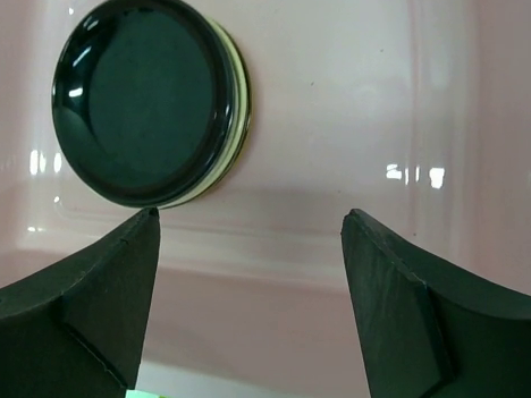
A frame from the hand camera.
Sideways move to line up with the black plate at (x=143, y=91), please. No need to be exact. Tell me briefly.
About 78mm left, I think.

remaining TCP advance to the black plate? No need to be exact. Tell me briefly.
The black plate is 163mm ahead.

